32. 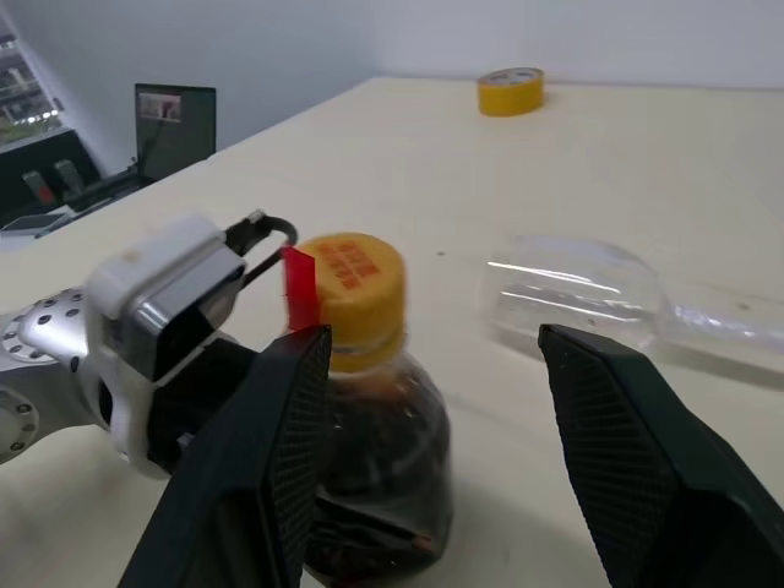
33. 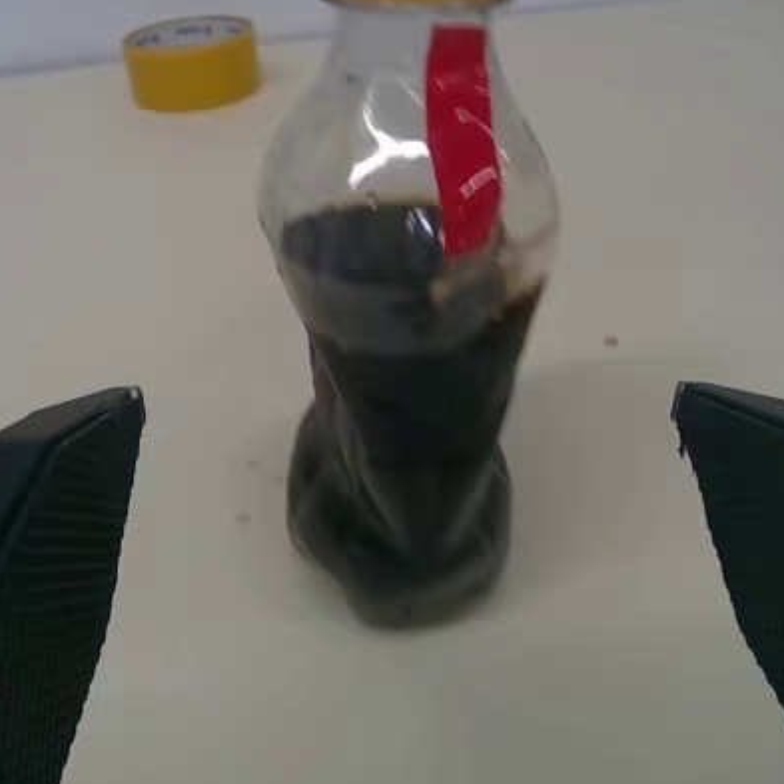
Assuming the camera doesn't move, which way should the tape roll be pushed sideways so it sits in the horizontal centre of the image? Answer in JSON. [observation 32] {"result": "left"}
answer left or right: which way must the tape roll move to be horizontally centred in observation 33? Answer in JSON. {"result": "right"}
